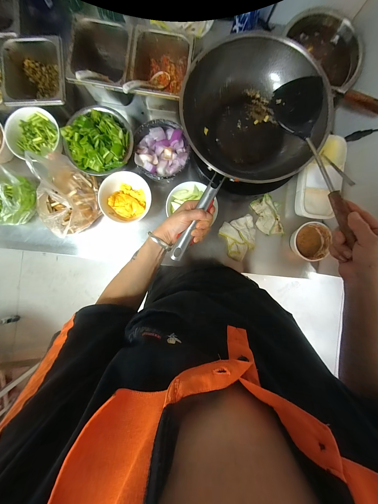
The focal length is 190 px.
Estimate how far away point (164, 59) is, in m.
0.475
